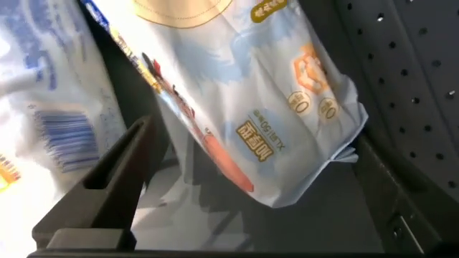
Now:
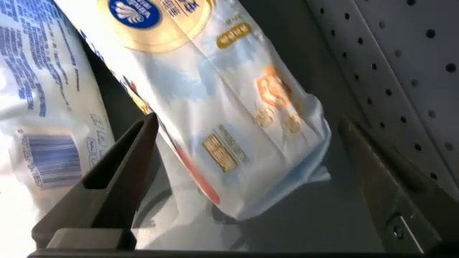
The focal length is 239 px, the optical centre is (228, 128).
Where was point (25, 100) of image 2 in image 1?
[32, 70]
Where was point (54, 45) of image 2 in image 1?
[54, 6]
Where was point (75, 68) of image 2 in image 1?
[79, 35]
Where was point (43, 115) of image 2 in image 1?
[53, 88]
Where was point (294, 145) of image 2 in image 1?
[329, 131]
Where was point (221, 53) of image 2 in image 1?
[255, 28]
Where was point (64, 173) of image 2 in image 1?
[82, 153]
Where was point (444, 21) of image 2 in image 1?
out of view
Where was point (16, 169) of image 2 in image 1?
[32, 150]
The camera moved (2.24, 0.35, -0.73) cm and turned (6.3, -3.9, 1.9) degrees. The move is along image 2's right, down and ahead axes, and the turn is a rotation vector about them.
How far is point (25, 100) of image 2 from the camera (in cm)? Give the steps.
In image 1: (32, 70)
Lens distortion: small
With the camera's turn undone = (32, 70) rotated by (-6.3, 3.9, -1.9) degrees = (60, 105)
Disparity in x = 60 − 25 = 35 px
Pixels from centre = 60 − 228 = -168 px
Depth = (focal length × move right − pixels from centre × move ahead) / disparity = (239 × 2.24 − (-168) × (-0.73)) / 35 = (535.36 − 122.64) / 35 = 412.72 / 35 = 11.8 cm
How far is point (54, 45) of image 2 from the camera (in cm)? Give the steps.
In image 1: (54, 6)
Lens distortion: small
With the camera's turn undone = (54, 6) rotated by (-6.3, 3.9, -1.9) degrees = (82, 47)
Disparity in x = 82 − 54 = 28 px
Pixels from centre = 82 − 228 = -146 px
Depth = (focal length × move right − pixels from centre × move ahead) / disparity = (239 × 2.24 − (-146) × (-0.73)) / 28 = (535.36 − 106.58) / 28 = 428.78 / 28 = 15.3 cm
